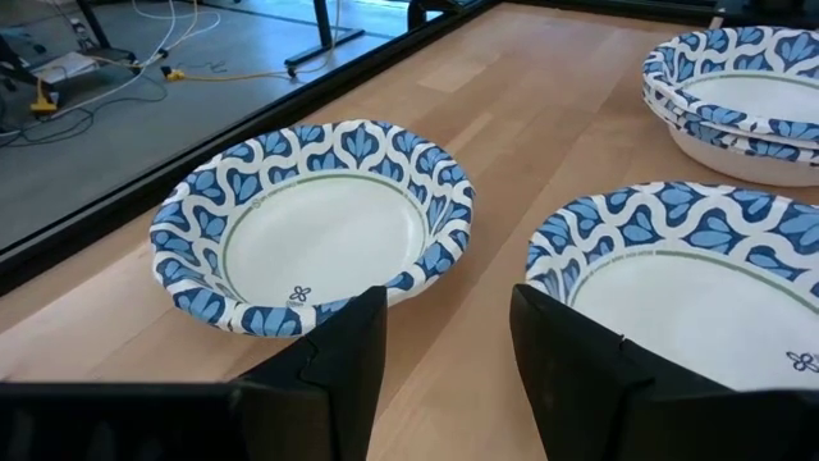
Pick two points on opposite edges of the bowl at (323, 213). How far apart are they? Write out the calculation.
Actual size: about 17.1 cm
Edges: (155, 276), (465, 174)
Apparent size = sqrt((465 - 155)^2 + (276 - 174)^2) = 326 px
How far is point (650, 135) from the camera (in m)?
0.341
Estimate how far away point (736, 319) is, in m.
0.207
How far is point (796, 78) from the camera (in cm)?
35.3
